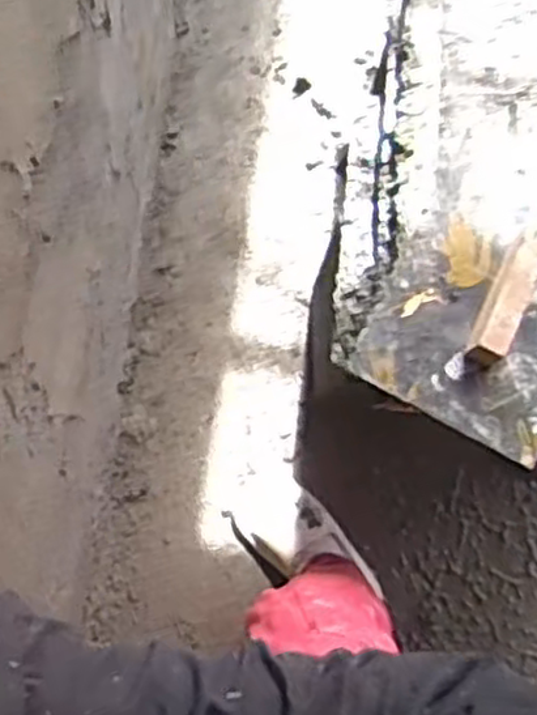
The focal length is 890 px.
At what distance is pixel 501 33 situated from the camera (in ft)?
3.965

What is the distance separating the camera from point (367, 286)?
1.070 metres

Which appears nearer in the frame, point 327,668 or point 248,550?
point 327,668

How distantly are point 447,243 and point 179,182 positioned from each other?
701 mm

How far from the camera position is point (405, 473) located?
152.0 centimetres

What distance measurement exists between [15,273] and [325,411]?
857mm

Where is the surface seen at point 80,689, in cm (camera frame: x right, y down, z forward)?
(-7.6, 13.2, 35.2)

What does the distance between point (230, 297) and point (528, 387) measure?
689mm

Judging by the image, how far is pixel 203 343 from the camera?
155.9 cm

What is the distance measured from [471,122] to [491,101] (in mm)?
48

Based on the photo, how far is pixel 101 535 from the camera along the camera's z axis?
141.8 centimetres

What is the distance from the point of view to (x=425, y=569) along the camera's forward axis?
4.885 feet

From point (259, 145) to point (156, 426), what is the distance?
21.63 inches

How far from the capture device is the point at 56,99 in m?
0.796

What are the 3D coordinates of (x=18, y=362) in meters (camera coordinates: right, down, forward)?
(-0.233, 0.005, 0.810)

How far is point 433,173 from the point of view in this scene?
3.409ft

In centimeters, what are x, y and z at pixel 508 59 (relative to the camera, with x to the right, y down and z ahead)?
(31.6, -39.5, 119.1)

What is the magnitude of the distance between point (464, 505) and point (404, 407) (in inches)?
22.91

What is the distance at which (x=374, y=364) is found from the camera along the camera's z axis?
0.974 meters
